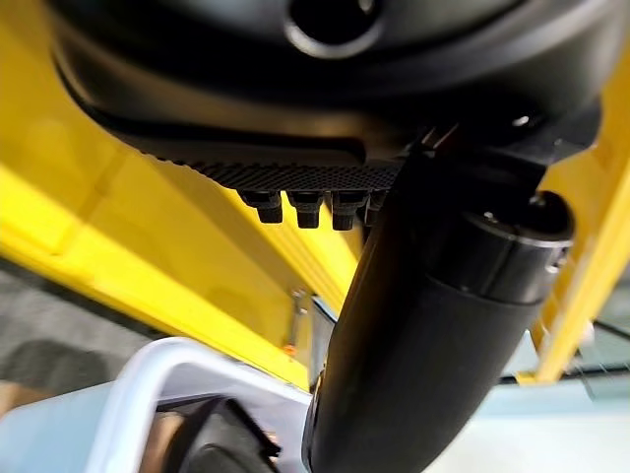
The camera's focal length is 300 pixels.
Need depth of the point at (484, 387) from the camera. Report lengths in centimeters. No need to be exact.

The camera is 6 cm from the point at (484, 387).

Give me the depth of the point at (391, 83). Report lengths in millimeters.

Close to 48 mm.

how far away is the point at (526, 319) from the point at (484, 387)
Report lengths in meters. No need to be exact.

0.02 m

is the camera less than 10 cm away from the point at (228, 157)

Yes.

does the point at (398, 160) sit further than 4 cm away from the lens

Yes.

